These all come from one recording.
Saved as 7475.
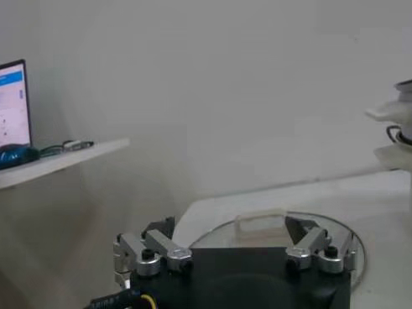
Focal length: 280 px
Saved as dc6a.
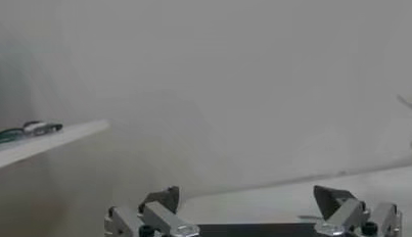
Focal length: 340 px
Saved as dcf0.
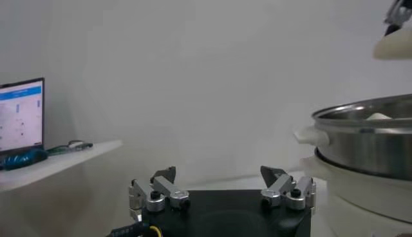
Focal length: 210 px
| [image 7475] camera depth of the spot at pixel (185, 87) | 743 millimeters |
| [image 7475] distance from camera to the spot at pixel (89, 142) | 635 millimeters |
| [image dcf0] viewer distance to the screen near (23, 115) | 708 millimeters |
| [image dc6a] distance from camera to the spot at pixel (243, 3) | 688 millimeters |
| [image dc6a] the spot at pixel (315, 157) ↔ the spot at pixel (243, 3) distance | 356 millimeters |
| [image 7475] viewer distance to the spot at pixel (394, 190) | 554 millimeters |
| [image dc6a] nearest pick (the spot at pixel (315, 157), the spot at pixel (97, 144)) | the spot at pixel (315, 157) |
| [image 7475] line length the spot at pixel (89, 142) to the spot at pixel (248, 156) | 393 millimeters |
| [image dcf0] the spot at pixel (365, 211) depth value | 292 millimeters |
